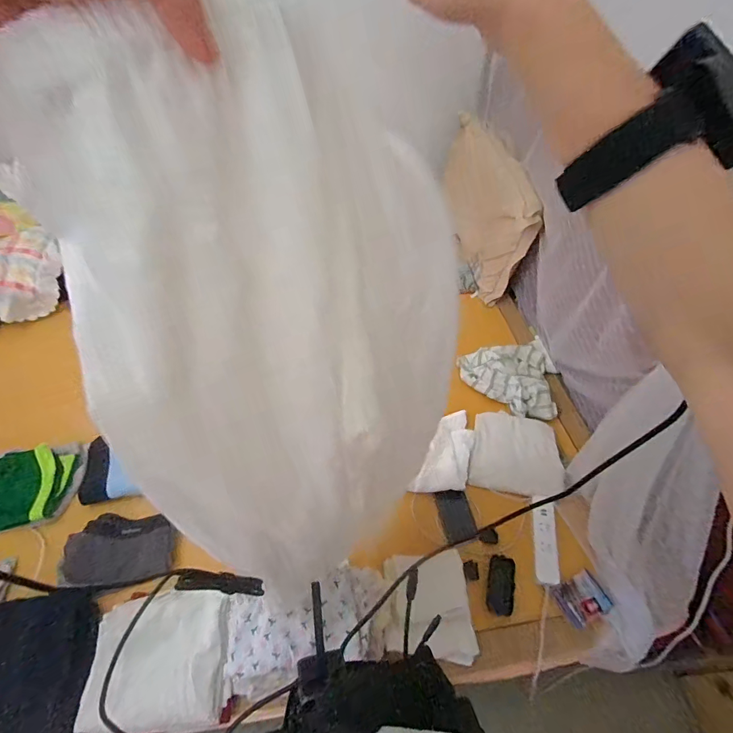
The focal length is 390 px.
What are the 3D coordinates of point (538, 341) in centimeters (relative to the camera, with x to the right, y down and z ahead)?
(51.4, -7.5, 116.9)

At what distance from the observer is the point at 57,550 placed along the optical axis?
3.054ft

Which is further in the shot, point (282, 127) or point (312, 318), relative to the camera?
point (312, 318)

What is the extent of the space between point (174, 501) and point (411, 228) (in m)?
0.297

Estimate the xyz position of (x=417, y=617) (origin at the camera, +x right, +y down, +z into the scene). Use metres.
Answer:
(0.097, 0.482, 0.748)

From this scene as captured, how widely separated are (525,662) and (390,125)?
55.33 inches

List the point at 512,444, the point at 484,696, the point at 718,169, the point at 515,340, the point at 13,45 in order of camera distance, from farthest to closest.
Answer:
the point at 515,340 > the point at 512,444 > the point at 484,696 > the point at 718,169 > the point at 13,45

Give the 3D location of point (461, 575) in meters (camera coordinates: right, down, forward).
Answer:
(0.195, 0.431, 0.804)

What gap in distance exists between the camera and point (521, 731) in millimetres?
670

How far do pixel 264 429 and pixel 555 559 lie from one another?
0.798 metres

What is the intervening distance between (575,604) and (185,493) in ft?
2.741

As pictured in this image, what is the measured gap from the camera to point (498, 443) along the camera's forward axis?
1013 mm

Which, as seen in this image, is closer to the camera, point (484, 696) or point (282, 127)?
point (282, 127)

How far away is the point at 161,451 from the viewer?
0.218 m

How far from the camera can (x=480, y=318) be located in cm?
136.5

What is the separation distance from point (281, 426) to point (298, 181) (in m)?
0.170

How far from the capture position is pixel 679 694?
0.654 metres

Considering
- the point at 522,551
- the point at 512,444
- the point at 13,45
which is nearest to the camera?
the point at 13,45

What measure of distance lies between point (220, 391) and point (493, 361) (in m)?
1.030

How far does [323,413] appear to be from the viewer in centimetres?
31.7

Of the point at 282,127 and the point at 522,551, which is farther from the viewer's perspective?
the point at 522,551

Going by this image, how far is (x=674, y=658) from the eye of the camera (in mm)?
669

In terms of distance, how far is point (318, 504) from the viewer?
408 millimetres
